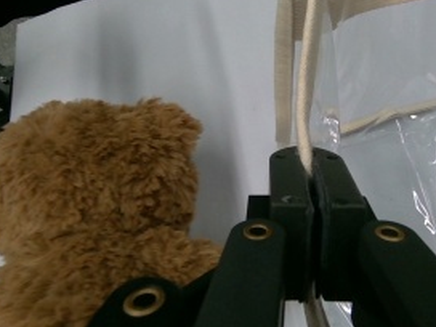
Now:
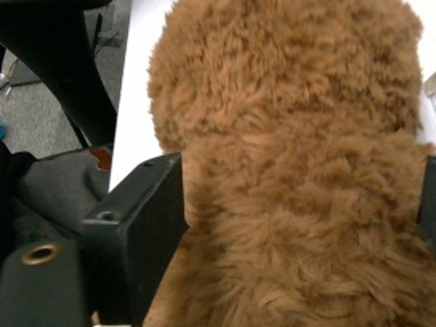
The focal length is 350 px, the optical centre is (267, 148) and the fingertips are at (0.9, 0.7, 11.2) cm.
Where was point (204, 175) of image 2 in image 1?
out of view
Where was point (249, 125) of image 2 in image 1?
[25, 253]
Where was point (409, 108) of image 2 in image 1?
[170, 204]
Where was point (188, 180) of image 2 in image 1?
out of view
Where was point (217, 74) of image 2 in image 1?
[8, 216]
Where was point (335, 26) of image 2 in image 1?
[84, 172]
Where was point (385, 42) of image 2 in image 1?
[134, 169]
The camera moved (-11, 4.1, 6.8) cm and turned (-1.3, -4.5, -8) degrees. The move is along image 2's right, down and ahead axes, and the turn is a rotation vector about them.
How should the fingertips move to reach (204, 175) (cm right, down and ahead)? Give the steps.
Match in image 1: out of view, so can't triangulate
Estimated depth: about 12.5 cm
Right of the camera = (x - centre x) * depth / focal length = (204 - 267) * 12.5 / 350 = -2.2 cm
Down from the camera = (y - centre y) * depth / focal length = (175 - 148) * 12.5 / 350 = 1.0 cm
Offset = (right, down, depth) - fingertips = (-2.2, 1.0, 12.5) - (0.9, 0.7, 11.2) = (-3.1, 0.3, 1.3) cm
If I closed now, would that point be between the fingertips? maybe
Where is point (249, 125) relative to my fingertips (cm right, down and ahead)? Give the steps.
Match in image 1: (25, 253)
Lens distortion: small
Without the rotation = (25, 253) rotated by (1.3, 4.5, 8) degrees = (54, 209)
Shift in x = 54 - 249 = -195 px
Pixels from centre = 54 - 267 = -213 px
Depth = (focal length * move right - pixels from centre * move ahead) / shift = (350 * (-11) - (-213) * 6.8) / (-195) = (-3850 - (-1448.4)) / (-195) = -2401.6 / (-195) = 12.3 cm
Right of the camera = (x - centre x) * depth / focal length = (249 - 267) * 12.3 / 350 = -0.6 cm
Down from the camera = (y - centre y) * depth / focal length = (125 - 148) * 12.3 / 350 = -0.8 cm
Offset = (right, down, depth) - fingertips = (-0.6, -0.8, 12.3) - (0.9, 0.7, 11.2) = (-1.5, -1.5, 1.1) cm
If I closed now, would that point be between the fingertips? maybe
